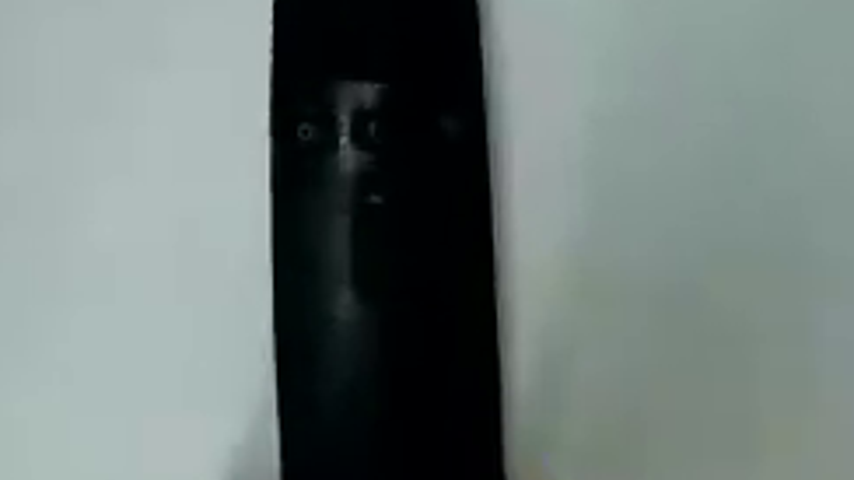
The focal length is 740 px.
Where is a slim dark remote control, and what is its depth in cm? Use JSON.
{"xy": [386, 310], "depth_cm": 11.0}
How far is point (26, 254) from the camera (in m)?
0.139
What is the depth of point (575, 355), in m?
0.134
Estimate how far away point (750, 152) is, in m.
0.142
